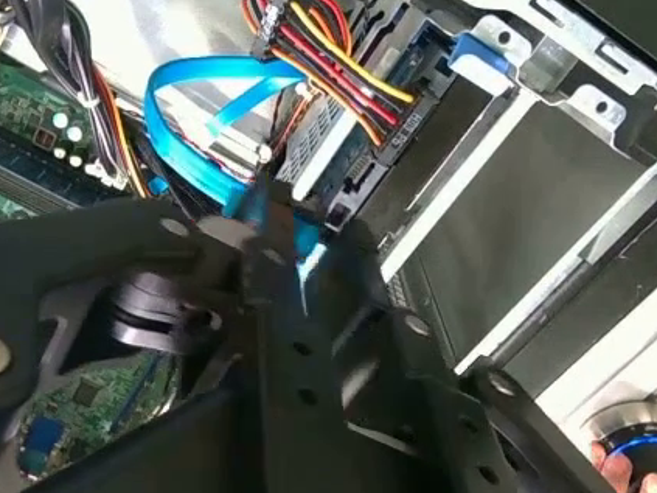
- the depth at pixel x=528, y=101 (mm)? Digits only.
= 185
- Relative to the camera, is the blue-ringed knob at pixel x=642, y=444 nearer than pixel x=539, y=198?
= no
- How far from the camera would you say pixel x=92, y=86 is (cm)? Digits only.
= 25.2
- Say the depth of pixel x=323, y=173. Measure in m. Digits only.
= 0.211
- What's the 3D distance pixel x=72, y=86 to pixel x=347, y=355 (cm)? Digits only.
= 19.4
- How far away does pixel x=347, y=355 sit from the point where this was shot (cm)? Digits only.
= 13.0
